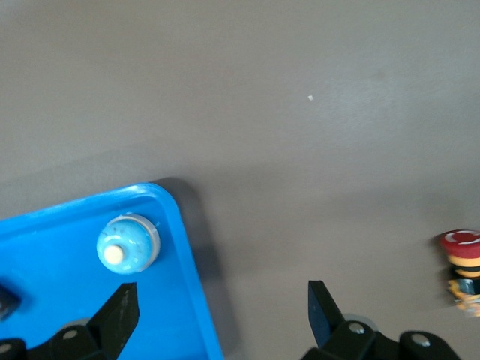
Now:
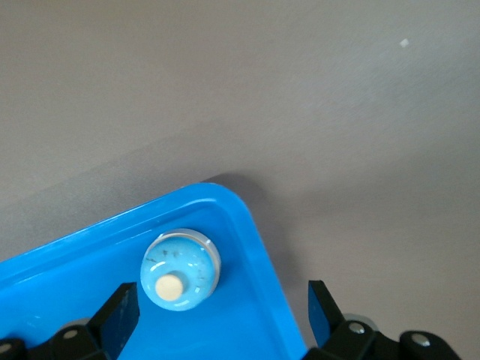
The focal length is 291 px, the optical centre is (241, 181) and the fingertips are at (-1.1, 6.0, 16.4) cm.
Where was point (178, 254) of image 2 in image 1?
[124, 232]
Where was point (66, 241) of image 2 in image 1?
[46, 212]
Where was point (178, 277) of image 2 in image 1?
[121, 248]
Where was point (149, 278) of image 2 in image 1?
[102, 246]
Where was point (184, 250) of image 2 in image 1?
[129, 230]
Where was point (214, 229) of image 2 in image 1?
[158, 218]
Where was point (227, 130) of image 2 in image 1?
[175, 145]
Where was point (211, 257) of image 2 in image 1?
[150, 238]
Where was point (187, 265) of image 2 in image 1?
[129, 241]
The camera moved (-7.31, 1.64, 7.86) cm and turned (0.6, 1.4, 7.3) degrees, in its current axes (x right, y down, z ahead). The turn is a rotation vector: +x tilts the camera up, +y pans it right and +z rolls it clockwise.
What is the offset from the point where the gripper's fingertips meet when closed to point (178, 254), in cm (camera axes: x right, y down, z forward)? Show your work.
Match in image 1: (124, 232)
Lens distortion: small
Without the rotation = (124, 232) rotated by (-0.6, -1.4, -7.3) degrees = (123, 251)
Parallax in x = 123 - 178 = -55 px
Pixels from centre = 123 - 241 = -118 px
Depth = (focal length * move right - pixels from centre * move ahead) / parallax = (291 * (-7.31) - (-118) * 7.86) / (-55) = (-2127.21 - (-927.48)) / (-55) = -1199.73 / (-55) = 21.8 cm
Right of the camera = (x - centre x) * depth / focal length = (178 - 241) * 21.8 / 291 = -4.7 cm
Down from the camera = (y - centre y) * depth / focal length = (254 - 181) * 21.8 / 291 = 5.5 cm
From the fingertips = (right, down, depth) - fingertips = (-4.7, 5.5, 21.8) - (-1.1, 6.0, 16.4) = (-3.6, -0.5, 5.4) cm
Would the fingertips close on that exact spot? no
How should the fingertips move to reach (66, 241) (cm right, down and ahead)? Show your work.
Match in image 1: (46, 212)
Lens distortion: small
Without the rotation = (46, 212) rotated by (-0.6, -1.4, -7.3) degrees = (41, 241)
Parallax in x = 41 - 66 = -25 px
Pixels from centre = 41 - 241 = -200 px
Depth = (focal length * move right - pixels from centre * move ahead) / parallax = (291 * (-7.31) - (-200) * 7.86) / (-25) = (-2127.21 - (-1572)) / (-25) = -555.21 / (-25) = 22.2 cm
Right of the camera ~ -13.6 cm
Down from the camera ~ 4.7 cm
From the fingertips = (right, down, depth) - fingertips = (-13.6, 4.7, 22.2) - (-1.1, 6.0, 16.4) = (-12.5, -1.3, 5.8) cm
Would the fingertips close on that exact spot? no
